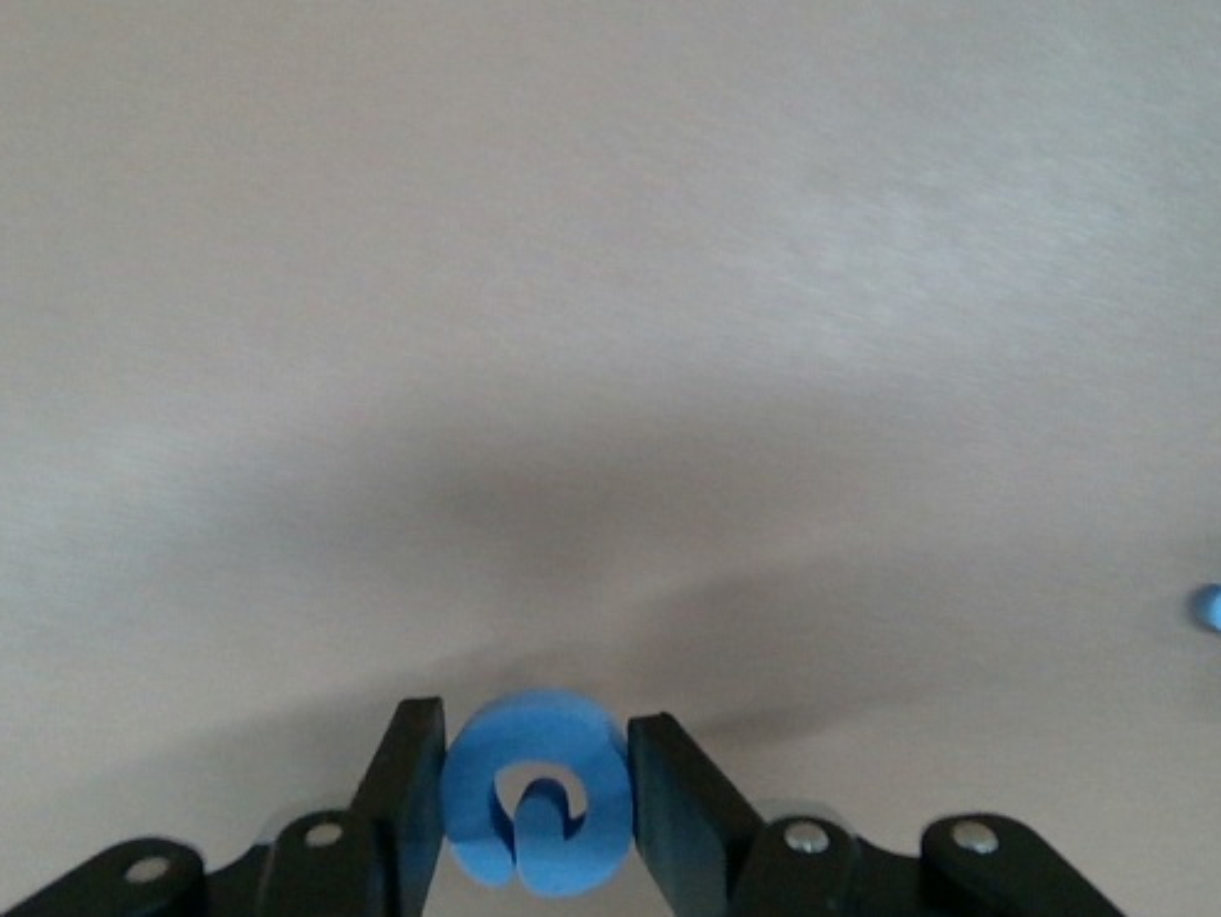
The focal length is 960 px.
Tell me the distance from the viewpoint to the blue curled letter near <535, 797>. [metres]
It's 0.144 m away.
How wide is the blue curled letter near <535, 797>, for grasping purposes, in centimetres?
My estimate is 2.9 cm.
